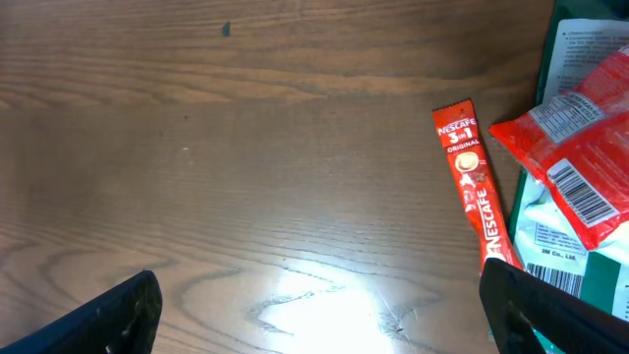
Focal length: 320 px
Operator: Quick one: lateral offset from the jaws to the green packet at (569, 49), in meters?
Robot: 0.203 m right
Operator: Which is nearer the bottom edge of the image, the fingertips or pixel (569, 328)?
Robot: pixel (569, 328)
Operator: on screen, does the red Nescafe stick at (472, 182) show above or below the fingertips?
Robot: above
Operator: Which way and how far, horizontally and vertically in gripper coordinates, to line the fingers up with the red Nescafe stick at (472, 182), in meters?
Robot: 0.133 m right, 0.044 m down
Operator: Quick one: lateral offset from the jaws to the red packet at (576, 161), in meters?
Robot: 0.173 m right
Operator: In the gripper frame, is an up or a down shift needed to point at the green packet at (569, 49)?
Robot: up
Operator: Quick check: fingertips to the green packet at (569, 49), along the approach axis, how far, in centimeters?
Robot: 19.8 cm
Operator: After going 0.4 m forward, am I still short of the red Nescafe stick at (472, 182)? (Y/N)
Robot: N
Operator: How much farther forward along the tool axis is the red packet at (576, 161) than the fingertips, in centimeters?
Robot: 12.1 cm
